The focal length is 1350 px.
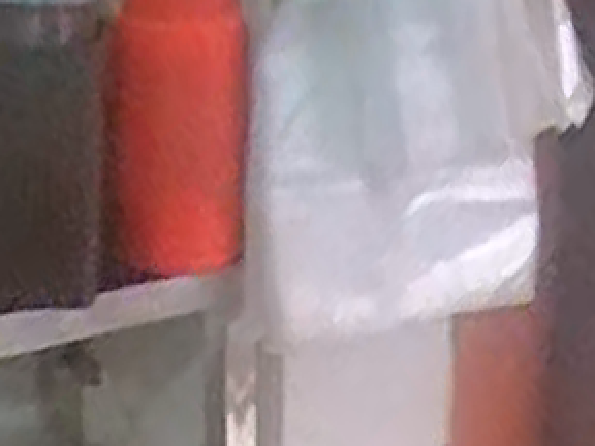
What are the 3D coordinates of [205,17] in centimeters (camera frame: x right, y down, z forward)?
(-4.7, -10.6, 69.1)

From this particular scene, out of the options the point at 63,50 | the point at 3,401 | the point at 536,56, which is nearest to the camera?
the point at 63,50

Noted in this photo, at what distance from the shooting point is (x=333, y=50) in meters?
0.69

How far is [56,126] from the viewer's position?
0.67 metres

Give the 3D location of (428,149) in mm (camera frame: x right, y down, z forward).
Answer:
(70, -39, 716)

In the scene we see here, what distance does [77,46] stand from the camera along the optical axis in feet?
2.18

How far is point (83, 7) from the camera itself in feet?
2.19

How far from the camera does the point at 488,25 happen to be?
693mm

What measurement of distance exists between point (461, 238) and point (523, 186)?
5.2cm

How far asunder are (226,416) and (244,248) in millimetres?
101

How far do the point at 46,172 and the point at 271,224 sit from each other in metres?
0.12

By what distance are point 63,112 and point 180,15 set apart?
0.254 feet

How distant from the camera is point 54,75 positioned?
2.155 feet

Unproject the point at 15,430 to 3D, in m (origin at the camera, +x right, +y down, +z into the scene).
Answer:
(-0.184, 0.135, 0.886)

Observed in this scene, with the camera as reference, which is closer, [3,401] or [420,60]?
[420,60]

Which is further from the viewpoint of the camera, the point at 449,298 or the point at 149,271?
the point at 449,298

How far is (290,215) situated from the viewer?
27.84 inches

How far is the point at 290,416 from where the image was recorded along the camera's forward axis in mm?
753

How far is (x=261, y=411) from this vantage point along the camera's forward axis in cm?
74.9

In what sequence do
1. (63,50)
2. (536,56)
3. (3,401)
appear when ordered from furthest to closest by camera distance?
(3,401) > (536,56) > (63,50)

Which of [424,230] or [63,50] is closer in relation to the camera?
[63,50]

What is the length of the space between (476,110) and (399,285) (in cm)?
10.7

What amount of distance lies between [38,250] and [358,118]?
0.586ft
